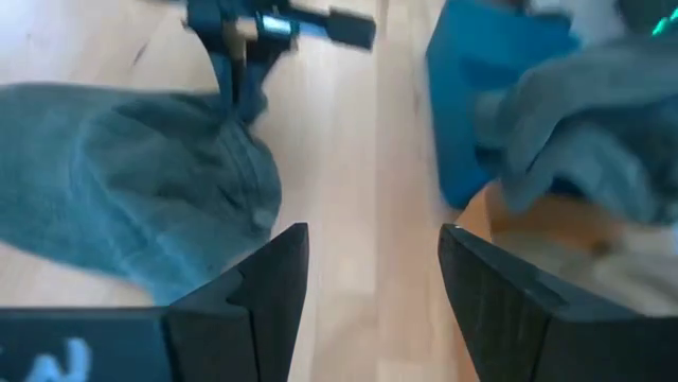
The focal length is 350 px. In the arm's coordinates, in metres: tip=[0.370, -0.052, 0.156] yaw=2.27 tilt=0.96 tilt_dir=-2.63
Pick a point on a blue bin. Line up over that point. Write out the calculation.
Blue bin: at (491, 41)
Going straight down, the gripper lands at: (290, 340)
Error right in the picture ≈ 0.217 m
Error up in the picture ≈ 0.352 m
Picture right, in the arm's axes = (cos(yaw), sin(yaw)) = (cos(2.27), sin(2.27)) = (-0.644, 0.765)
Picture up, in the arm's axes = (-sin(yaw), cos(yaw)) = (-0.765, -0.644)
Move = error right · picture right + error up · picture up = 0.217 · (-0.644, 0.765) + 0.352 · (-0.765, -0.644) = (-0.409, -0.061) m
Target = tip + move = (0.370, -0.052) + (-0.409, -0.061) = (-0.039, -0.113) m
Distance to move = √((-0.409)² + (-0.061)²) = 0.414 m
Lined up before moving (within 0.02 m)? 0.414 ≥ 0.02, so no
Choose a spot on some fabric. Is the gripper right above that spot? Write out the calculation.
Fabric: at (140, 191)
Going straight down, the gripper lands at: (290, 340)
Error right in the picture ≈ -0.111 m
Error up in the picture ≈ 0.073 m
Picture right, in the arm's axes = (cos(yaw), sin(yaw)) = (cos(2.27), sin(2.27)) = (-0.644, 0.765)
Picture up, in the arm's axes = (-sin(yaw), cos(yaw)) = (-0.765, -0.644)
Move = error right · picture right + error up · picture up = -0.111 · (-0.644, 0.765) + 0.073 · (-0.765, -0.644) = (0.016, -0.132) m
Target = tip + move = (0.370, -0.052) + (0.016, -0.132) = (0.386, -0.184) m
Distance to move = √(0.016² + (-0.132)²) = 0.133 m
Lined up (within 0.02 m)? 0.133 ≥ 0.02, so no
